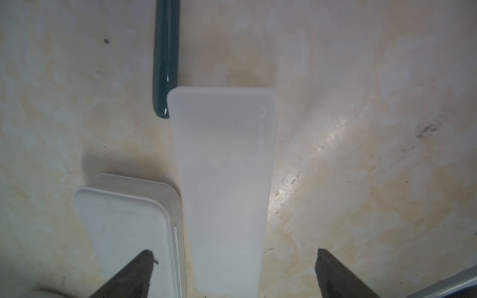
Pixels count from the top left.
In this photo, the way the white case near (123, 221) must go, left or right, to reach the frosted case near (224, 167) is right.
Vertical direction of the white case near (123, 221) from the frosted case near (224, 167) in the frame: down
